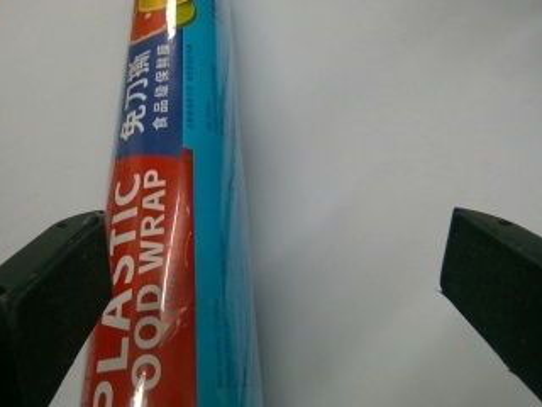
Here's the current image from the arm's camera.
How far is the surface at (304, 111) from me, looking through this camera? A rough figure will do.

About 21 cm

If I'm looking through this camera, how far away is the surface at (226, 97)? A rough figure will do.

About 17 cm

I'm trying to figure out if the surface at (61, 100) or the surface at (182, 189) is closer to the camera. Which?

The surface at (182, 189)

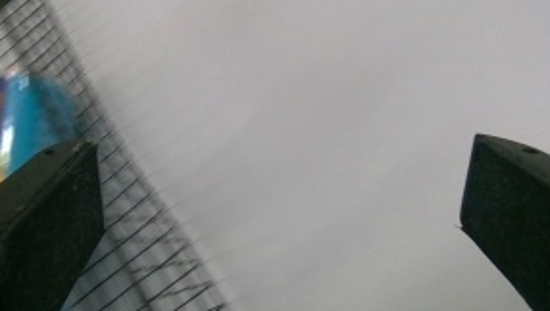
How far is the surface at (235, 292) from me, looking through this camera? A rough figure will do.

About 23 cm

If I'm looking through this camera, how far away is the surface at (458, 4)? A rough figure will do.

About 23 cm

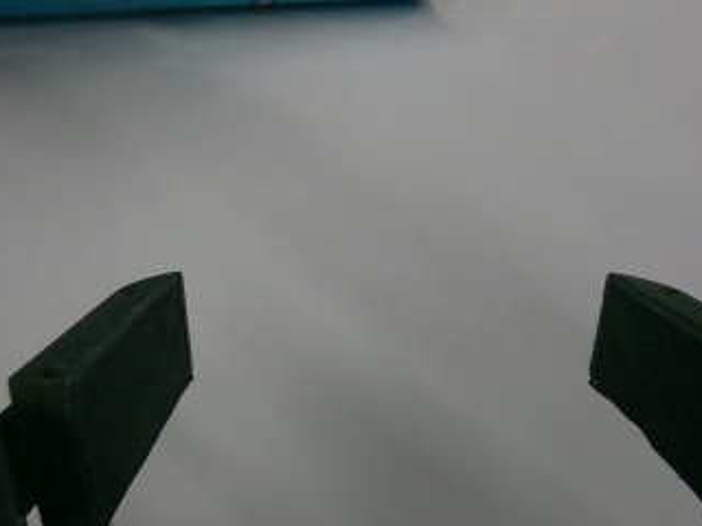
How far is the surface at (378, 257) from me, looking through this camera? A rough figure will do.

About 18 cm

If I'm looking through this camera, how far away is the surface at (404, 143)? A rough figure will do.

About 21 cm

